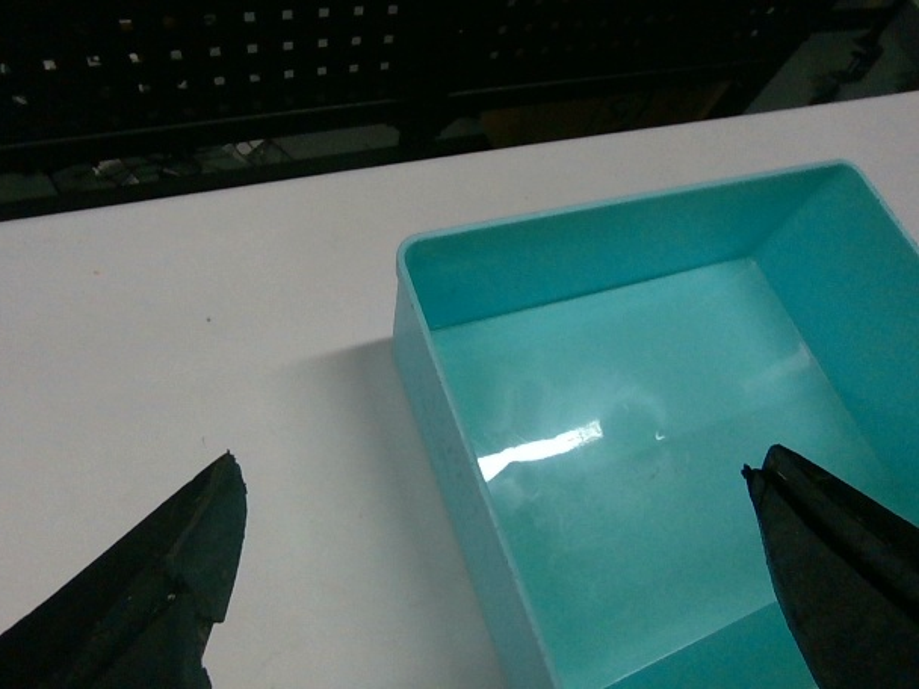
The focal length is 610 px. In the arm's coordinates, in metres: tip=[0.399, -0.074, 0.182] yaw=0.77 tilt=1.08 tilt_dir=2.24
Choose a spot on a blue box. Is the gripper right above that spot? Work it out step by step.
Blue box: pixel (646, 404)
Where the gripper would land: (386, 628)
Offset right in the picture ≈ 0.163 m
Offset up in the picture ≈ 0.133 m
Picture right, in the arm's axes = (cos(yaw), sin(yaw)) = (cos(0.77), sin(0.77)) = (0.718, 0.696)
Picture up, in the arm's axes = (-sin(yaw), cos(yaw)) = (-0.696, 0.718)
Move = offset right × picture right + offset up × picture up = 0.163 × (0.718, 0.696) + 0.133 × (-0.696, 0.718) = (0.024, 0.209) m
New position = tip + move = (0.399, -0.074) + (0.024, 0.209) = (0.423, 0.135) m
Length of the move = √(0.024² + 0.209²) = 0.210 m
Lined up (within 0.02 m)? 0.210 ≥ 0.02, so no
